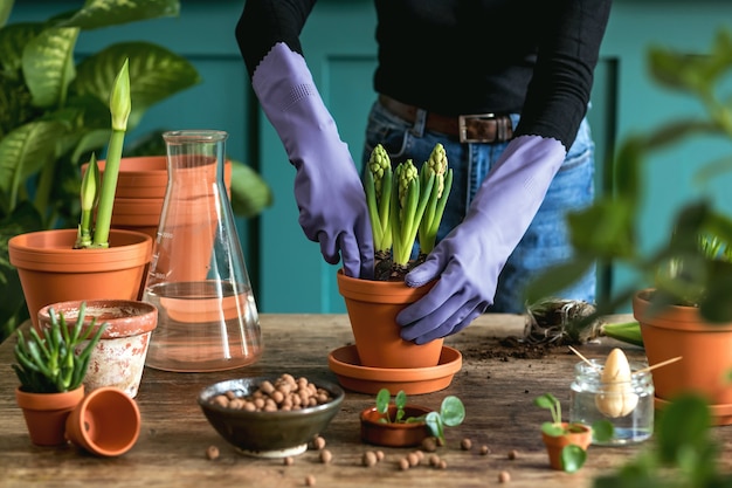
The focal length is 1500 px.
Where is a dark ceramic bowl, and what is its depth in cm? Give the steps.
Location: (268, 423)
Opposite edges: (204, 413), (329, 423)
Apparent span = sqrt((329 - 204)^2 + (423 - 413)^2) = 125 px
Physical span ≈ 12.7 cm
Depth = focal length * physical span / apparent span = 1500 * 12.7 / 125 = 152.4 cm
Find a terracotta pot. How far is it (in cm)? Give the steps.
Location: (144, 192)
Opposite edges: (115, 204), (229, 160)
Apparent span = sqrt((229 - 115)^2 + (204 - 160)^2) = 122 px
Physical span ≈ 16.1 cm
Depth = focal length * physical span / apparent span = 1500 * 16.1 / 122 = 198.0 cm
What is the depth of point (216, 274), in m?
1.82
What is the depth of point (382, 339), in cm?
174.8
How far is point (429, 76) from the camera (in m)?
2.37
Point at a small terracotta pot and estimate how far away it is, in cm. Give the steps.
Location: (78, 267)
Opposite edges: (11, 263), (149, 262)
Apparent span = sqrt((149 - 11)^2 + (263 - 262)^2) = 138 px
Physical span ≈ 16.6 cm
Depth = focal length * physical span / apparent span = 1500 * 16.6 / 138 = 180.4 cm
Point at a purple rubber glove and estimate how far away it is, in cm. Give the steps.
Location: (317, 160)
Opposite edges: (273, 48), (361, 275)
Apparent span = sqrt((361 - 273)^2 + (275 - 48)^2) = 243 px
Physical span ≈ 32.4 cm
Depth = focal length * physical span / apparent span = 1500 * 32.4 / 243 = 200.0 cm
